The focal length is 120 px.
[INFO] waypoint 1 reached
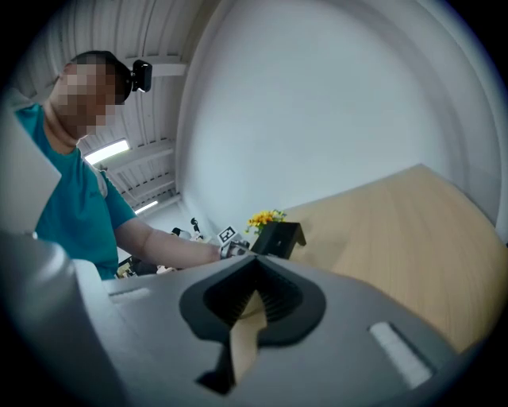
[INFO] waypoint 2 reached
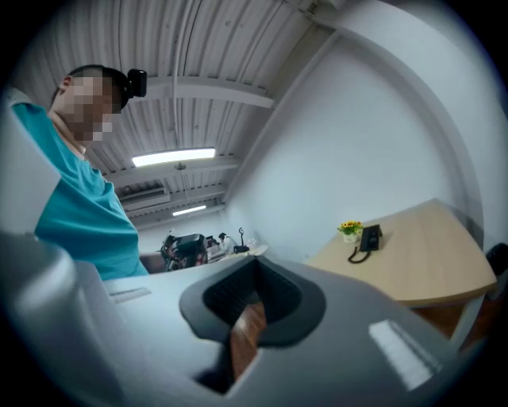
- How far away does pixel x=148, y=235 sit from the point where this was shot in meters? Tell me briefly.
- In camera coordinates, pixel x=148, y=235 has a depth of 3.733 m.
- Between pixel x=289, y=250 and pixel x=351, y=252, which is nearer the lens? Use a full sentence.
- Comparing pixel x=351, y=252 and pixel x=289, y=250, the smaller distance from the camera belongs to pixel x=351, y=252.
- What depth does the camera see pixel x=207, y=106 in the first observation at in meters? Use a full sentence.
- Pixel x=207, y=106 in the first observation sits 1.003 m from the camera.
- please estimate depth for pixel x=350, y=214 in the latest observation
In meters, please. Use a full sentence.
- Pixel x=350, y=214 in the latest observation has a depth from the camera of 1.008 m.
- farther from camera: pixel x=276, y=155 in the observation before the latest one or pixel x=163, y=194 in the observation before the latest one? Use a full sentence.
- Of pixel x=276, y=155 in the observation before the latest one and pixel x=163, y=194 in the observation before the latest one, the one sitting further away is pixel x=163, y=194 in the observation before the latest one.
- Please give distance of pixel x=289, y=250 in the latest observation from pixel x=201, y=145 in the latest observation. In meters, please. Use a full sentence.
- A string stretched from pixel x=289, y=250 in the latest observation to pixel x=201, y=145 in the latest observation would measure 2.494 m.
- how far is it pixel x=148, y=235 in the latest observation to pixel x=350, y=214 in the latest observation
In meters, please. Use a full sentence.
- The straight-line distance between pixel x=148, y=235 in the latest observation and pixel x=350, y=214 in the latest observation is 5.952 m.
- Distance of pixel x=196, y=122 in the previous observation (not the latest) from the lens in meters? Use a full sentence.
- Pixel x=196, y=122 in the previous observation (not the latest) appears at a camera distance of 1.255 m.
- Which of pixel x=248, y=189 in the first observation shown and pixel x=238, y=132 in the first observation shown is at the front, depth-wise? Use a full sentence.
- Depth-wise, of pixel x=248, y=189 in the first observation shown and pixel x=238, y=132 in the first observation shown, the nearer is pixel x=238, y=132 in the first observation shown.
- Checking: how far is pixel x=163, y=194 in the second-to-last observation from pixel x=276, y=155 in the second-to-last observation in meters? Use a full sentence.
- The Euclidean distance from pixel x=163, y=194 in the second-to-last observation to pixel x=276, y=155 in the second-to-last observation measures 5.070 m.
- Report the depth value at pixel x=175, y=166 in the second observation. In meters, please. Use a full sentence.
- Pixel x=175, y=166 in the second observation appears at a camera distance of 1.613 m.
